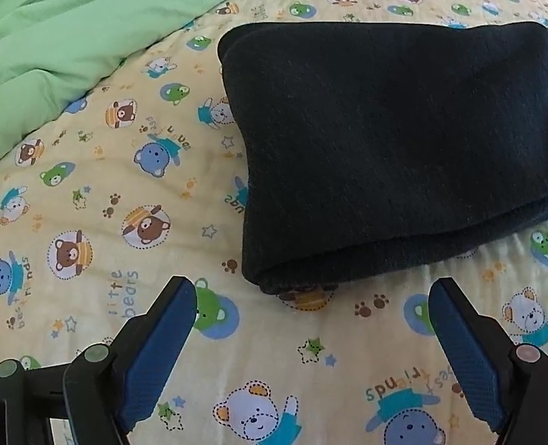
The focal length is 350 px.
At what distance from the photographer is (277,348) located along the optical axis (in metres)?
0.155

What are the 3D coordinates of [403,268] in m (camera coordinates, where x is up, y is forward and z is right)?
(-0.021, 0.144, 0.055)

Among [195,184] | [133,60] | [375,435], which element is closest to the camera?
[375,435]

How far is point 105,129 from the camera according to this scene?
0.248m

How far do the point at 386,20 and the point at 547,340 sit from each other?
323 millimetres

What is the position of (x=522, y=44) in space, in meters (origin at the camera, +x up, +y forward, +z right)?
(0.110, 0.161, 0.155)

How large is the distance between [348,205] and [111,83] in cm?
26.1

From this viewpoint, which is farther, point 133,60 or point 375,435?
point 133,60

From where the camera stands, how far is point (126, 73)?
0.944 ft

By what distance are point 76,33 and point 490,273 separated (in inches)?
14.67

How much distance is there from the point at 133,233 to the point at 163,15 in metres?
0.242

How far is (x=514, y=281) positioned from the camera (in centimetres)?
16.1

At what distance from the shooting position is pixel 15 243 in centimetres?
19.1

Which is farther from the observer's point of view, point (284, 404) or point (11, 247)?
point (11, 247)

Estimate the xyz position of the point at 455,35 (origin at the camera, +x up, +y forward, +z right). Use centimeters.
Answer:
(11.3, 17.2, 10.9)

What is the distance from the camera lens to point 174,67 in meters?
0.285

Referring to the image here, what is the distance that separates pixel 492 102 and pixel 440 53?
42 millimetres

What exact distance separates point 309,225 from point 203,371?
8.3 cm

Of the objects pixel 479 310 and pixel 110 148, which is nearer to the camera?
pixel 479 310

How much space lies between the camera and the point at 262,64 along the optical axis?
0.176 meters

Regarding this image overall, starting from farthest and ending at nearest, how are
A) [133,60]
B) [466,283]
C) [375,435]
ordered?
[133,60] > [466,283] > [375,435]

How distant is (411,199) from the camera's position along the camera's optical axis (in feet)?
0.468

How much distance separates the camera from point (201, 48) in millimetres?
302
